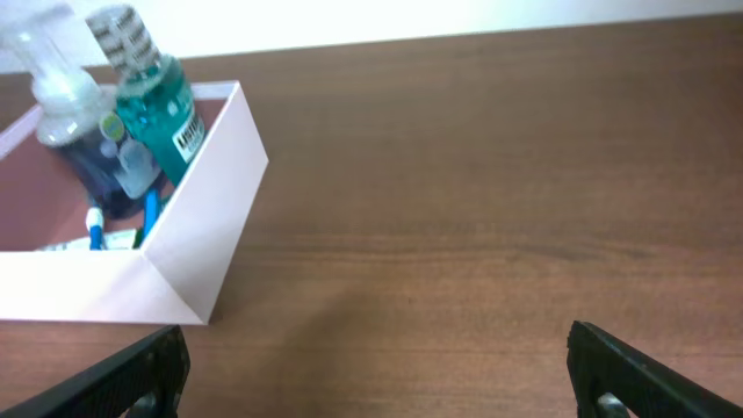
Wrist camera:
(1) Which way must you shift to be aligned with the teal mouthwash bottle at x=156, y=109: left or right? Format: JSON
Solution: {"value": "left"}
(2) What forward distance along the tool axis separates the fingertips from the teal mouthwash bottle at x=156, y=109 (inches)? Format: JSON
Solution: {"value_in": 7.8}
